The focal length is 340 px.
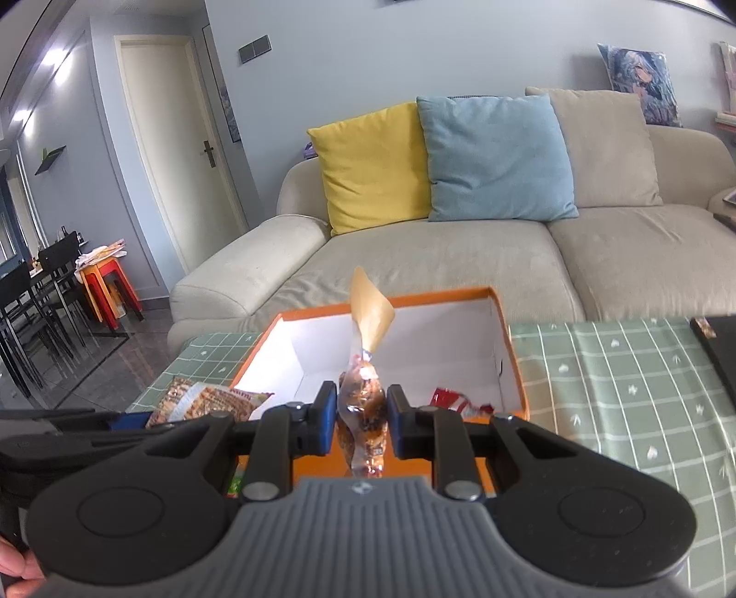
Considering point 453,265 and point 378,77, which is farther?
point 378,77

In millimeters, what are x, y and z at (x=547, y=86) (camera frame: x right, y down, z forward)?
(703, -858, 972)

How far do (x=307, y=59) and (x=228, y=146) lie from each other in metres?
1.675

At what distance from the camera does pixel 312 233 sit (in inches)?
46.41

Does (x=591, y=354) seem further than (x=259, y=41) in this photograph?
No

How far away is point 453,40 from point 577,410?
132.7 centimetres

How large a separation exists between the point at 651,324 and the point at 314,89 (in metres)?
1.448

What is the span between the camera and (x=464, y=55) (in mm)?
1011

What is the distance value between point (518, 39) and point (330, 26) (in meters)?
0.760

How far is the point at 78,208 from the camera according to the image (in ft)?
6.644

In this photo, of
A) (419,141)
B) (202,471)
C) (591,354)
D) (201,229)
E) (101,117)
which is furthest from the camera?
(201,229)

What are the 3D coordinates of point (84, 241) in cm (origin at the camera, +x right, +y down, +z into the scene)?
(-237.0, -58.6, 217.7)

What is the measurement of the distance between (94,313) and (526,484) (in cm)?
302.9

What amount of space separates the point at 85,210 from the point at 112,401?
1.702m

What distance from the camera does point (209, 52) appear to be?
206.7cm

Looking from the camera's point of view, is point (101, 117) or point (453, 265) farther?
point (101, 117)

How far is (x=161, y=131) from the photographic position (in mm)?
1978

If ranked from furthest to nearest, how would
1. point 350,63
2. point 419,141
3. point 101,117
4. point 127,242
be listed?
1. point 127,242
2. point 101,117
3. point 350,63
4. point 419,141

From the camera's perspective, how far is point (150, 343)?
1.836 m

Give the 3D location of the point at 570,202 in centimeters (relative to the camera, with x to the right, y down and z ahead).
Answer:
(57.3, -29.9, 79.7)

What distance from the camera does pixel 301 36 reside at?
1.120 meters

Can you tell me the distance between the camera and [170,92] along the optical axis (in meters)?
1.995

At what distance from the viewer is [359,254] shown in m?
0.899
